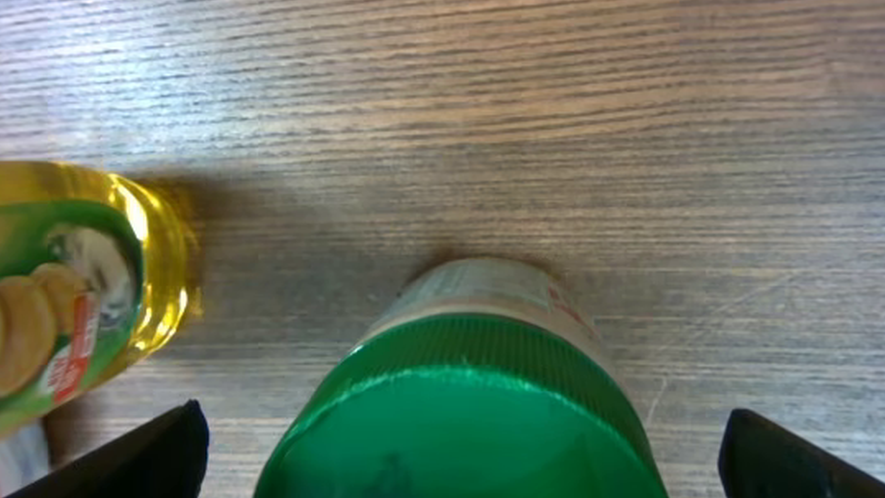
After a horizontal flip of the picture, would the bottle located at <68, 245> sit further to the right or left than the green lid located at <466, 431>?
Right
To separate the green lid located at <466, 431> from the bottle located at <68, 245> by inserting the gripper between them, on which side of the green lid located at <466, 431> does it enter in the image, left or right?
Left
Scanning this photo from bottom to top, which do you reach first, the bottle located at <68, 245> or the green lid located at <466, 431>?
The green lid
